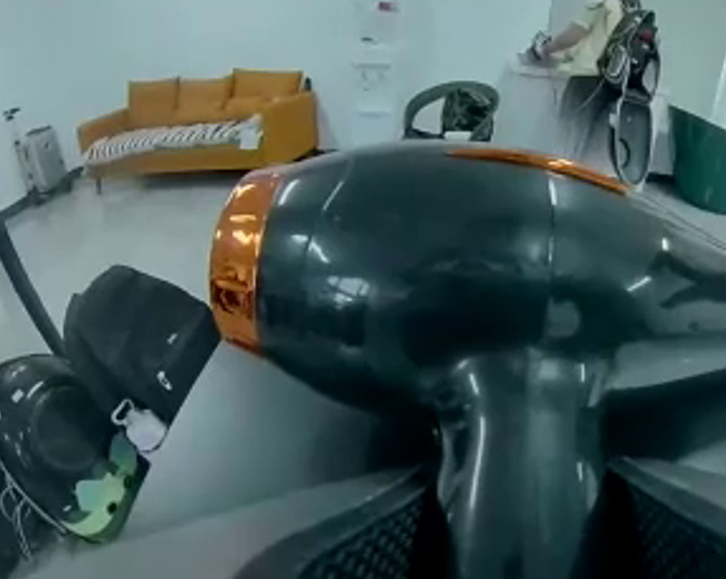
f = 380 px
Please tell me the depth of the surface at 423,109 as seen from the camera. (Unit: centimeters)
About 213.9 cm from the camera.
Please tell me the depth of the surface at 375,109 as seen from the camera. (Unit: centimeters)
About 234.6 cm from the camera.
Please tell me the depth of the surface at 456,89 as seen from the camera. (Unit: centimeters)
About 185.7 cm from the camera.
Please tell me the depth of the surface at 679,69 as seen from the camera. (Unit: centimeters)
About 192.2 cm from the camera.
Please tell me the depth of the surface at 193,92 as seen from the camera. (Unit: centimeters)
About 264.1 cm from the camera.
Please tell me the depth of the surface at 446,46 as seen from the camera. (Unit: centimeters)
About 227.3 cm from the camera.
